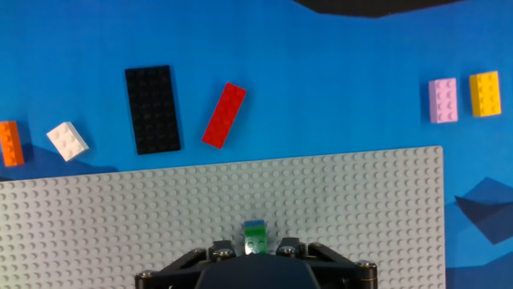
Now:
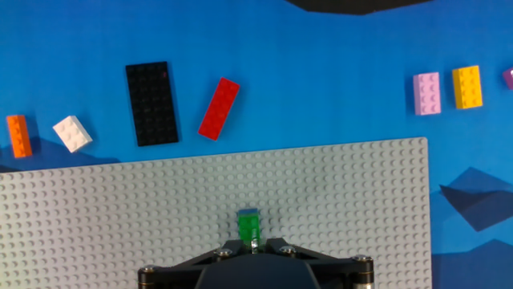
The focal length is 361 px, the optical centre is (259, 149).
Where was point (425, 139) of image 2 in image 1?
[440, 148]
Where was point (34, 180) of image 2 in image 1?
[26, 190]
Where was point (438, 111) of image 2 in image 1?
[455, 118]
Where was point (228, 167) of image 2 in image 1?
[232, 176]
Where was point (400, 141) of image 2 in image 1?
[414, 150]
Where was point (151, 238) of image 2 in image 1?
[151, 252]
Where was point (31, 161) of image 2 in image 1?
[23, 170]
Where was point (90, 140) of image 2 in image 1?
[86, 147]
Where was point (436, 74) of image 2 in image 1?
[453, 80]
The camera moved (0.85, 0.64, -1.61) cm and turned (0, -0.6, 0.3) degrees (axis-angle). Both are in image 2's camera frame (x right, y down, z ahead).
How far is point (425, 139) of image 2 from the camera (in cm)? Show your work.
Same point in image 1: (440, 148)
Lens distortion: small
Without the rotation = (440, 148) rotated by (0, 0.6, -0.3) degrees = (445, 147)
Parallax in x = 445 - 425 = 20 px
Pixels from centre = 445 - 259 = 186 px
Depth = (focal length * move right - pixels from centre * move ahead) / parallax = (361 * 0.85 - 186 * (-1.61)) / 20 = (306.85 - (-299.46)) / 20 = 606.31 / 20 = 30.3 cm
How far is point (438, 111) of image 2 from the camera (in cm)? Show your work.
Same point in image 1: (455, 118)
Lens distortion: small
Without the rotation = (455, 118) rotated by (0, 0.6, -0.3) degrees = (460, 117)
Parallax in x = 460 - 438 = 22 px
Pixels from centre = 460 - 259 = 201 px
Depth = (focal length * move right - pixels from centre * move ahead) / parallax = (361 * 0.85 - 201 * (-1.61)) / 22 = (306.85 - (-323.61)) / 22 = 630.46 / 22 = 28.7 cm
